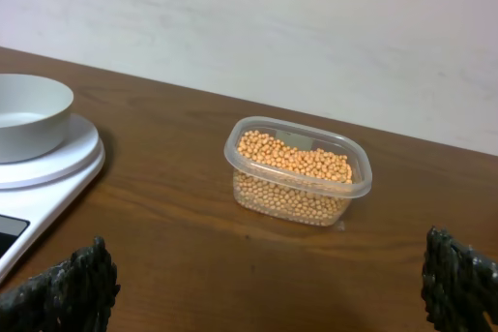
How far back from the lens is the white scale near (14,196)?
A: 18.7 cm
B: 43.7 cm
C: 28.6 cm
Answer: C: 28.6 cm
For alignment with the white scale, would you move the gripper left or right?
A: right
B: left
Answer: B: left
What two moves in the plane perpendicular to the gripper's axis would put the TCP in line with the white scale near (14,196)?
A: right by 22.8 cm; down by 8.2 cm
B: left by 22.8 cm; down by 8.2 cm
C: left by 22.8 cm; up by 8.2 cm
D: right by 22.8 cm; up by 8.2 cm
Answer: B: left by 22.8 cm; down by 8.2 cm
